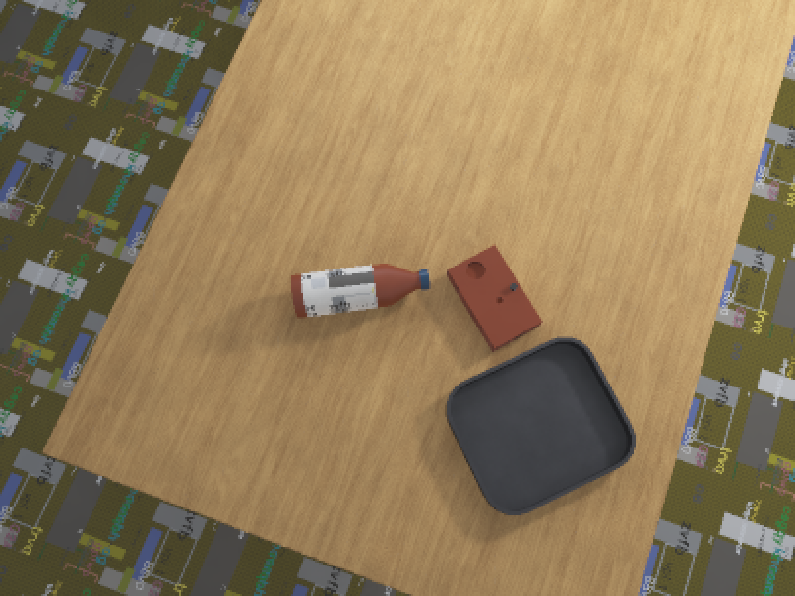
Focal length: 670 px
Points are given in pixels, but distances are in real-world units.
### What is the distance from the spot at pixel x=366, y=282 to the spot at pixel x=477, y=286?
16.4 cm.

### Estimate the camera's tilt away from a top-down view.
17°.

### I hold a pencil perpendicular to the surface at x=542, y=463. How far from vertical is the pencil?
0°.

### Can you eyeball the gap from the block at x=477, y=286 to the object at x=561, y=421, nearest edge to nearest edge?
2.3 cm.

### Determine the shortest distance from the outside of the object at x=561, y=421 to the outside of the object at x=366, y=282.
14.3 cm.

